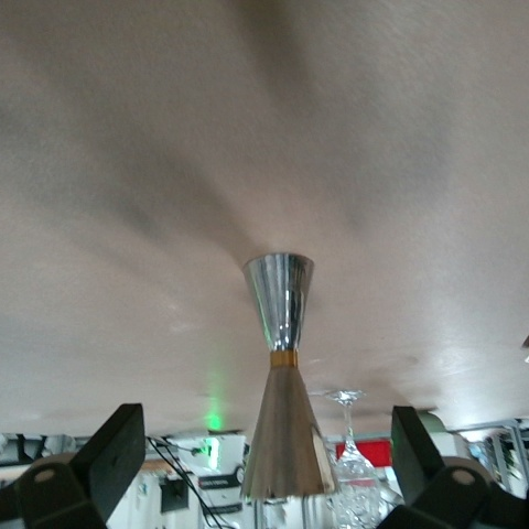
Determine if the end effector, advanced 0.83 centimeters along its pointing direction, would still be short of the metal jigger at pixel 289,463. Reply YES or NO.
YES
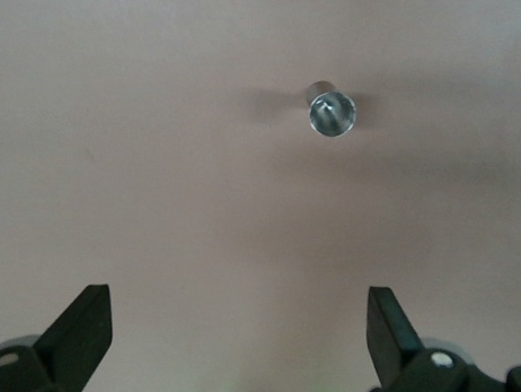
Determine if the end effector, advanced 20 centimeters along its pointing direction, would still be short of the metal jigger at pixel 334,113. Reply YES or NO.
YES
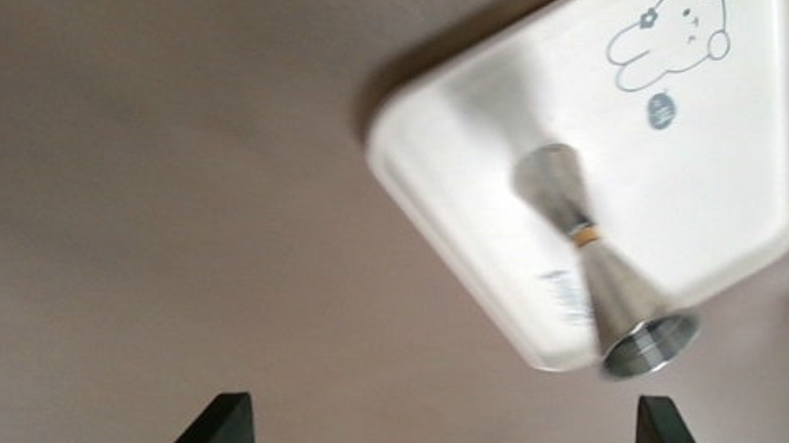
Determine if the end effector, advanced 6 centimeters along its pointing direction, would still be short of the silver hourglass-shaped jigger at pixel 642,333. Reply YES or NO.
YES
